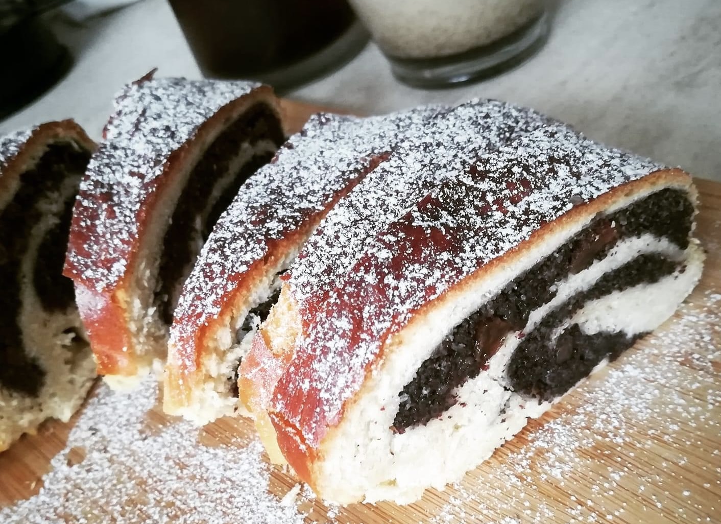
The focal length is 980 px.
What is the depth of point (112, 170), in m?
0.277
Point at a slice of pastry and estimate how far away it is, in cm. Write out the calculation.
Location: (472, 313)
Opposite edges: (269, 446), (688, 176)
Span in pixels = √((688 − 269)² + (446 − 176)²) = 498 px
True span ≈ 11.3 cm
Distance from the camera = focal length × true span ÷ span in pixels = 980 × 11.3 ÷ 498 = 22.2 cm
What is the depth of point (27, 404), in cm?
28.6
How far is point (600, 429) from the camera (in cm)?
22.9
